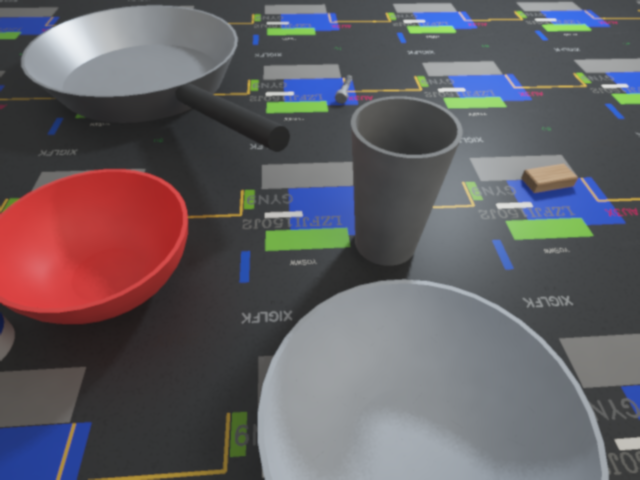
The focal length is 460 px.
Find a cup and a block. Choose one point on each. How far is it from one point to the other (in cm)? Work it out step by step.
Cup: pixel (398, 179), depth ≈ 29.1 cm
Block: pixel (549, 178), depth ≈ 42.7 cm
Gap across the image ≈ 16.6 cm
Depth gap = 42.7 - 29.1 = 13.6 cm
Straight-line distance = √(gap across the image² + depth gap²) = √(16.6² + 13.6²) = 21.5 cm
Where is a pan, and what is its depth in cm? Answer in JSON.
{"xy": [144, 65], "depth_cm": 58.4}
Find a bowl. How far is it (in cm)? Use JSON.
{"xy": [90, 245], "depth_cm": 36.8}
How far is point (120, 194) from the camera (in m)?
0.371
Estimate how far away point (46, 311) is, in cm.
27.0
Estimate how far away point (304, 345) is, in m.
0.276
